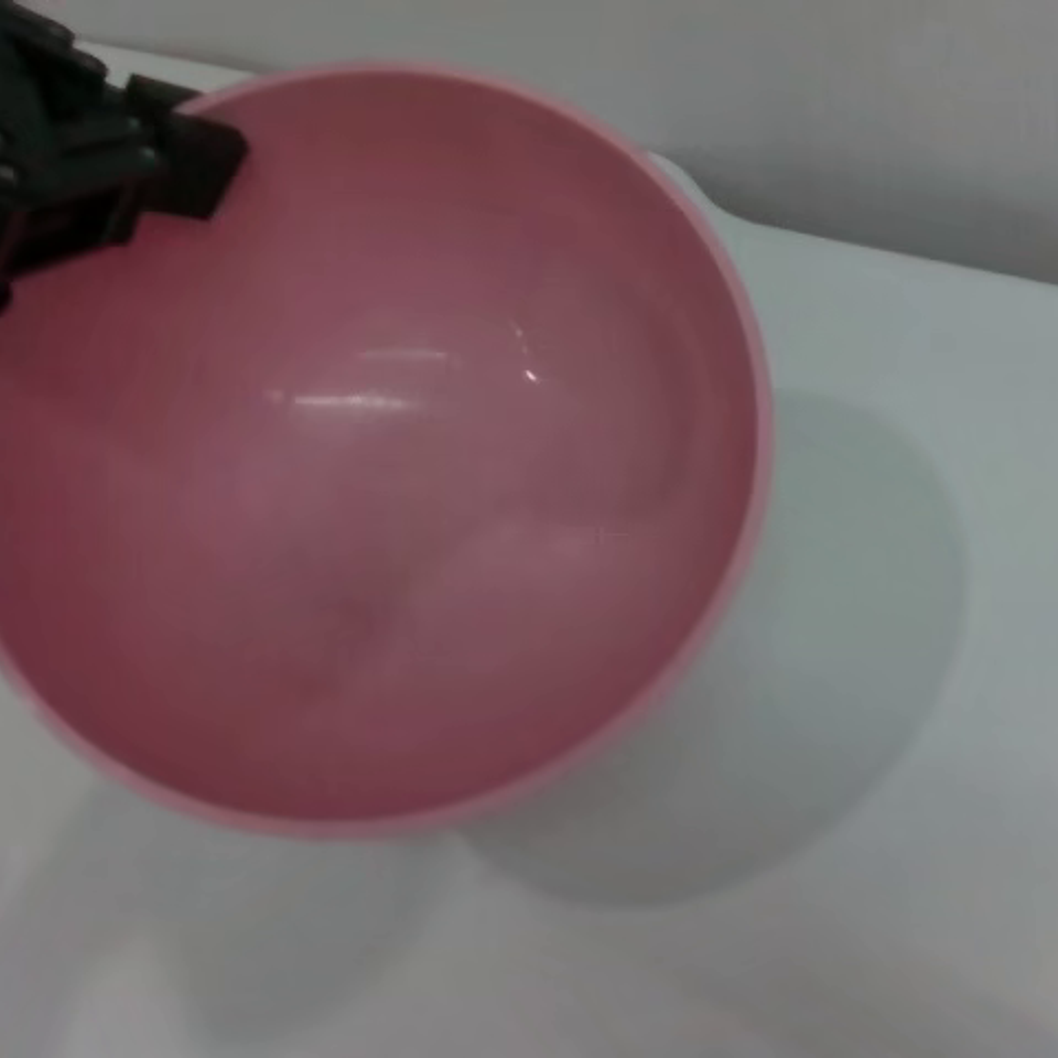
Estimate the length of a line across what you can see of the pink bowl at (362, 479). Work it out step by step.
True span ≈ 14.3 cm
Edge pixels: (88, 749), (652, 168)
Span in the image = sqrt((652 - 88)^2 + (749 - 168)^2) = 810 px
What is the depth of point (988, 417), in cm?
34.1
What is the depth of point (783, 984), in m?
0.262
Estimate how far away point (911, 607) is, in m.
0.310
